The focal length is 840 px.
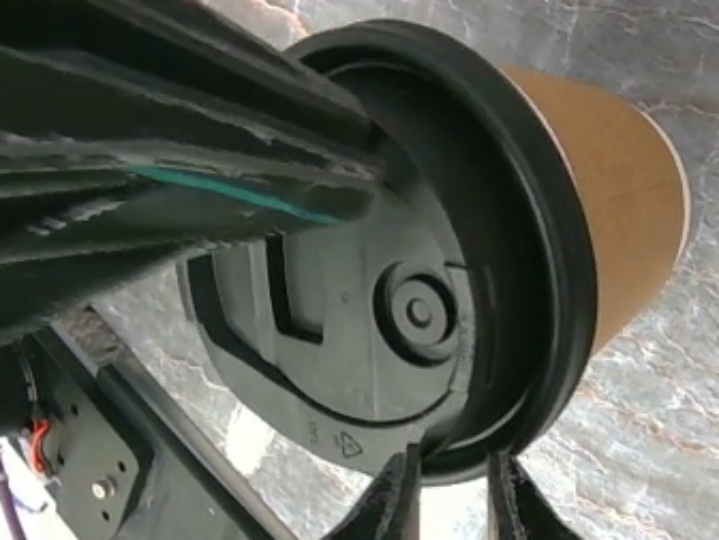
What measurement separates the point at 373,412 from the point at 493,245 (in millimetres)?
41

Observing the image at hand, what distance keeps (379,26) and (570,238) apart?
0.049m

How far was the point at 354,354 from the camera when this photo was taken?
0.153 metres

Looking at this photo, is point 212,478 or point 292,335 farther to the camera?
point 212,478

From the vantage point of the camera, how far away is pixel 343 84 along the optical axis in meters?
0.147

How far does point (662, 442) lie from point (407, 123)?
0.461ft

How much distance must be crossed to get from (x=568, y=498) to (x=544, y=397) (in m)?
0.121

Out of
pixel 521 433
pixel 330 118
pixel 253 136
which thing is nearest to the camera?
pixel 253 136

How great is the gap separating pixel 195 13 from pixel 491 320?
6.2 centimetres

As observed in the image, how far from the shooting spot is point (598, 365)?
0.238 metres

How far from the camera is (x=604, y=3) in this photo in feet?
0.711

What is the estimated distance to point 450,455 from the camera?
157 mm

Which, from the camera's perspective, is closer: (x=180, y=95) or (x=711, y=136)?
(x=180, y=95)

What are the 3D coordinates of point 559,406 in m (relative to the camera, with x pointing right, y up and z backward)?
(0.037, -0.025, -0.152)

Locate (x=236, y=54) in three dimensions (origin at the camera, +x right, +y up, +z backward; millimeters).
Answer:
(-16, 28, -115)

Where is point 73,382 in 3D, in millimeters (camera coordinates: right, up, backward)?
(-136, -55, -419)

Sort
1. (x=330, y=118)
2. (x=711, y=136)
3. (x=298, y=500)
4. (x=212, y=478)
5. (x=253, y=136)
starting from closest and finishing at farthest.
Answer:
(x=253, y=136), (x=330, y=118), (x=711, y=136), (x=298, y=500), (x=212, y=478)

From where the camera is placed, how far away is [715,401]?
0.215m

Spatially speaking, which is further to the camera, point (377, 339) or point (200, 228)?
point (377, 339)

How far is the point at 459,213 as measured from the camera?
131 millimetres

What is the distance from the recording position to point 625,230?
0.553 ft

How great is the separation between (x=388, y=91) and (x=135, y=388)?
0.976 ft

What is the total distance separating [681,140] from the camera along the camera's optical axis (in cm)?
20.9
